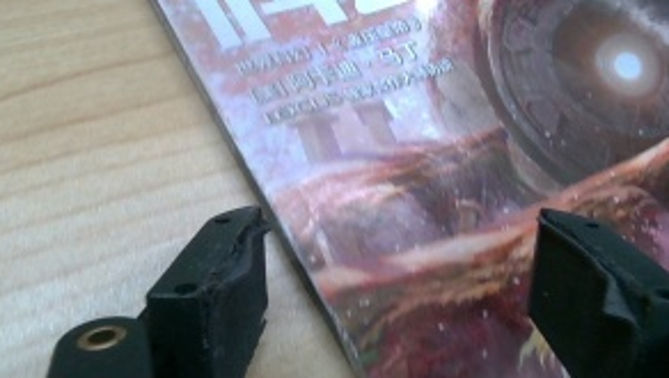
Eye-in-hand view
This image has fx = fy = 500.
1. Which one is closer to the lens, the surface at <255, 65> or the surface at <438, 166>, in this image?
the surface at <438, 166>
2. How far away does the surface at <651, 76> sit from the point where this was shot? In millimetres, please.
152 millimeters
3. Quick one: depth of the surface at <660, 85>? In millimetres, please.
150 millimeters
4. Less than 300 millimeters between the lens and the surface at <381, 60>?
yes
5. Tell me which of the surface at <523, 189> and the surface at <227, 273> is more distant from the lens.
the surface at <523, 189>
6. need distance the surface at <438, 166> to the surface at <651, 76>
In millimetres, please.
88 millimeters
